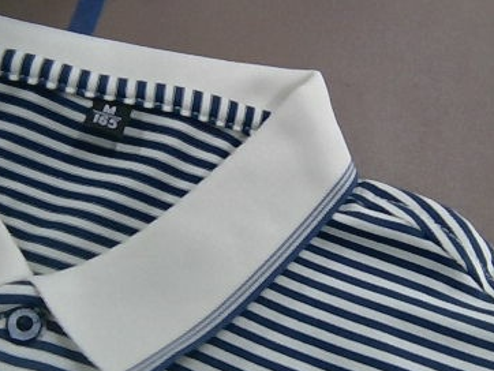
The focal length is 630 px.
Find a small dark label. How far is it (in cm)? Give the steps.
Location: (107, 119)
Edges: (88, 111), (125, 124)
Size in pixels = √((125 − 88)² + (124 − 111)²) = 39 px
Actual size ≈ 1.3 cm
Depth = focal length × actual size ÷ size in pixels = 630 × 1.3 ÷ 39 = 21.0 cm
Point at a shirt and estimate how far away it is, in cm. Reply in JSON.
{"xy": [109, 310], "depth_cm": 19.8}
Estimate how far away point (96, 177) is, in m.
0.220
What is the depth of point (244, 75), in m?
0.235
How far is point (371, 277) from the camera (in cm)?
21.7
